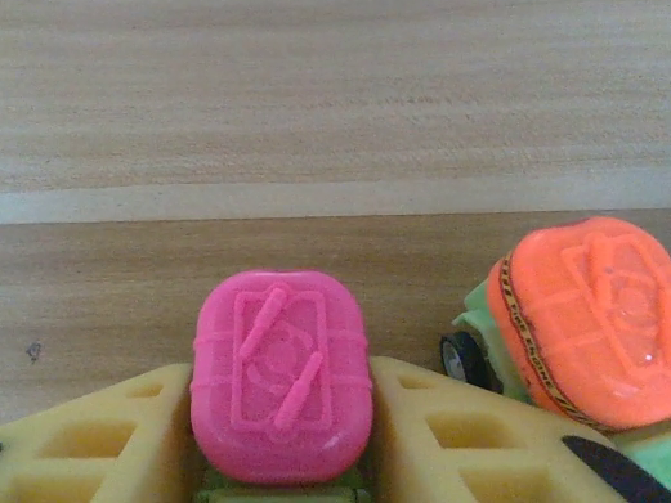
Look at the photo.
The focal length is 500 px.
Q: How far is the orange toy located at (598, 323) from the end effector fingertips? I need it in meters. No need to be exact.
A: 0.05
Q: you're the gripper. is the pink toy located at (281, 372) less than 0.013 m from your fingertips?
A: no
